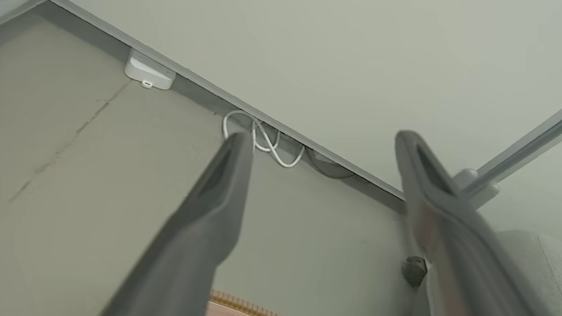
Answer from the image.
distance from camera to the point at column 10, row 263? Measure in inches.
20.6
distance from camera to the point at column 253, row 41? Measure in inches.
28.2
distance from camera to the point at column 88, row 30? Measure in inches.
32.2
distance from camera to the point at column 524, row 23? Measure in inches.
23.6
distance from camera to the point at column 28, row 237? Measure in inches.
21.6
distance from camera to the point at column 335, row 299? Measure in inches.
29.1
